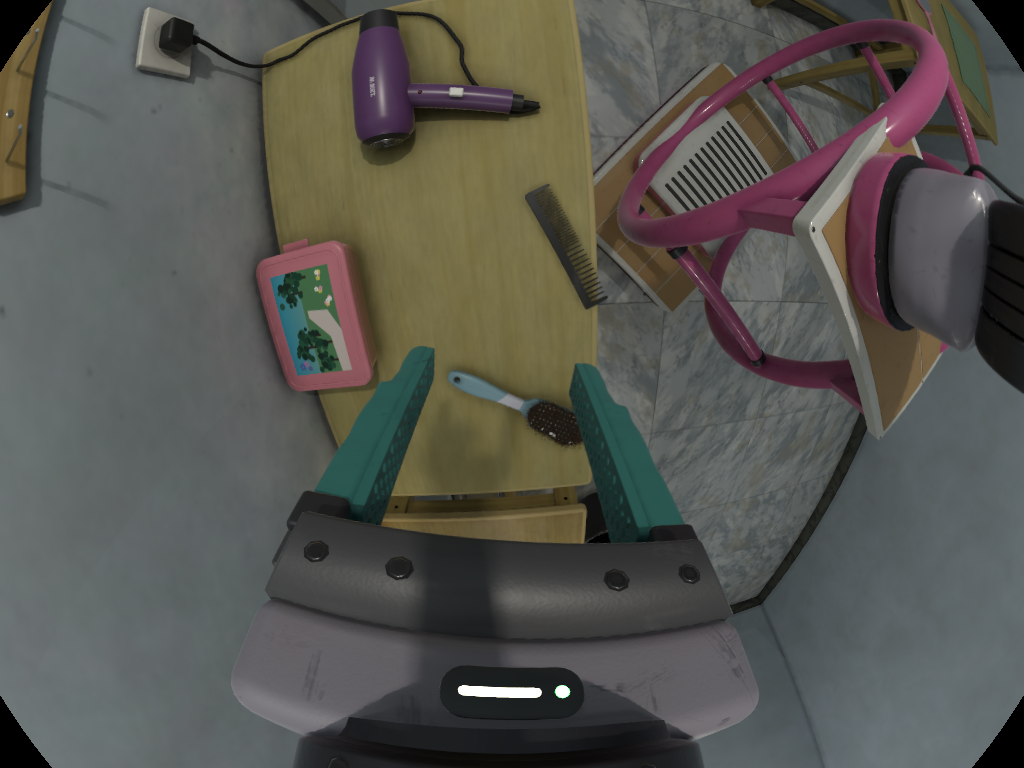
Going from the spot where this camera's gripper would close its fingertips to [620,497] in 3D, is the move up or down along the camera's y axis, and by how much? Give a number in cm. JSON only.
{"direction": "down", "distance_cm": 3.7}

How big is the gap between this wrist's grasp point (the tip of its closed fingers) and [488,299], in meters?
0.325

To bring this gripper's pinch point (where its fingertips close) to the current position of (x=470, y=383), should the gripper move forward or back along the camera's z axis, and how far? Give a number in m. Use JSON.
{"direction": "forward", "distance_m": 0.348}

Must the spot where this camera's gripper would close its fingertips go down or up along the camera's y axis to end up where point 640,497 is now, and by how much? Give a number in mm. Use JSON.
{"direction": "down", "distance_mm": 36}

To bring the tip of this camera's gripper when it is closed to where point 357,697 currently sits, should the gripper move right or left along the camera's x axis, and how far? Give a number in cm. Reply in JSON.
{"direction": "left", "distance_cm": 1.6}

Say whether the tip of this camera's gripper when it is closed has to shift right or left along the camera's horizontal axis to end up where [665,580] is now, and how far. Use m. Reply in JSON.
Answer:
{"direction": "right", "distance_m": 0.032}

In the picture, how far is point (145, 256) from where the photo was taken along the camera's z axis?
0.660ft

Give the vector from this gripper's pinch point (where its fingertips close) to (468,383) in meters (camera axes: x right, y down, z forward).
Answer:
(-0.058, 0.005, 0.348)

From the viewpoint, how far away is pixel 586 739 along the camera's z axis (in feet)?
0.081

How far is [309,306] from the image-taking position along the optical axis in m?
0.407

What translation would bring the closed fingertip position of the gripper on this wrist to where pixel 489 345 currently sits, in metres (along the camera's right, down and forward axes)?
(-0.028, -0.048, 0.336)

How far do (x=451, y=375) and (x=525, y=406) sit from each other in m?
0.119

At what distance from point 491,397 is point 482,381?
0.028 meters

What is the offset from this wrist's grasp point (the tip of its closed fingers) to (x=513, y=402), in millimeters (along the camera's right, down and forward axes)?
(6, 33, 364)

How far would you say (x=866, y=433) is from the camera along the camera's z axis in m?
1.478

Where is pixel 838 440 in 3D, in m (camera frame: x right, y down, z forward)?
(2.098, 0.363, 1.630)

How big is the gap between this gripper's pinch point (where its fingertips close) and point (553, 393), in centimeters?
38.0

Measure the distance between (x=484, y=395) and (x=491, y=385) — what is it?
0.059 feet

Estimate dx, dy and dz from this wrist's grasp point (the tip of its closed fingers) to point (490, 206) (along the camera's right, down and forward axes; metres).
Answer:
(-0.023, -0.217, 0.248)

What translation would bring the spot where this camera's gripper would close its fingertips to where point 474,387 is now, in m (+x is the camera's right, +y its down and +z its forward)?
(-0.050, 0.011, 0.351)
